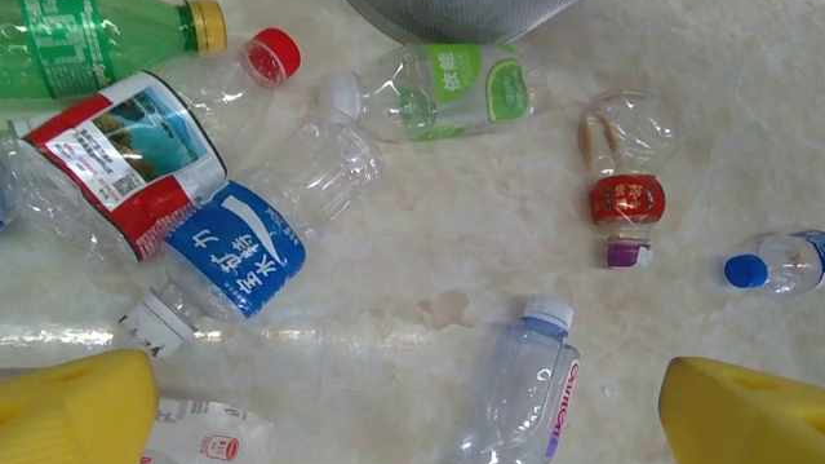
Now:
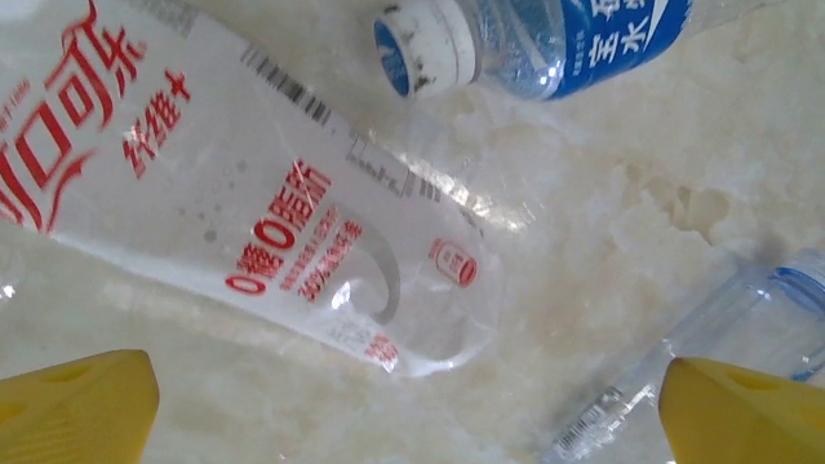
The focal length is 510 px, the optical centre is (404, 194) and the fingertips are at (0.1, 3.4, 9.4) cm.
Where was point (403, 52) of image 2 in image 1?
[135, 340]
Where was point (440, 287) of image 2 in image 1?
out of view
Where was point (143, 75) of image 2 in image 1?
out of view
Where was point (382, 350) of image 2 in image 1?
out of view
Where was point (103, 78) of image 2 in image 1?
out of view
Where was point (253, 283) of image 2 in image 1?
out of view
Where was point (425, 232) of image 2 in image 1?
[195, 437]
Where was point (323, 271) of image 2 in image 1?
out of view
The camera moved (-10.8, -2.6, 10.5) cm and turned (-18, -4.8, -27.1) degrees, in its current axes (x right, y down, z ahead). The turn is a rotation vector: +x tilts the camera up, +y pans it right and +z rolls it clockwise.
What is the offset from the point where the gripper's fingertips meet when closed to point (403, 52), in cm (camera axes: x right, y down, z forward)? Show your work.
Same point in image 1: (135, 340)
Lens distortion: small
Without the rotation = (135, 340) rotated by (18, 4.8, 27.1) degrees = (188, 57)
Disparity in x = 188 - 403 = -215 px
Pixels from centre = 188 - 404 = -216 px
Depth = (focal length * move right - pixels from centre * move ahead) / disparity = (510 * (-10.8) - (-216) * 10.5) / (-215) = (-5508 - (-2268)) / (-215) = -3240 / (-215) = 15.1 cm
Right of the camera = (x - centre x) * depth / focal length = (403 - 404) * 15.1 / 510 = 0.0 cm
Down from the camera = (y - centre y) * depth / focal length = (52 - 194) * 15.1 / 510 = -4.2 cm
Offset = (right, down, depth) - fingertips = (0.0, -4.2, 15.1) - (0.1, 3.4, 9.4) = (-0.1, -7.6, 5.7) cm
Between the fingers? no
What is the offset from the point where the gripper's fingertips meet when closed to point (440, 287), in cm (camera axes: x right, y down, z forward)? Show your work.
Same point in image 1: out of view, so can't triangulate
Depth: about 15.5 cm
Right of the camera = (x - centre x) * depth / focal length = (440 - 404) * 15.5 / 510 = 1.1 cm
Down from the camera = (y - centre y) * depth / focal length = (287 - 194) * 15.5 / 510 = 2.8 cm
Offset = (right, down, depth) - fingertips = (1.1, 2.8, 15.5) - (0.1, 3.4, 9.4) = (1.0, -0.6, 6.1) cm
Between the fingers? no
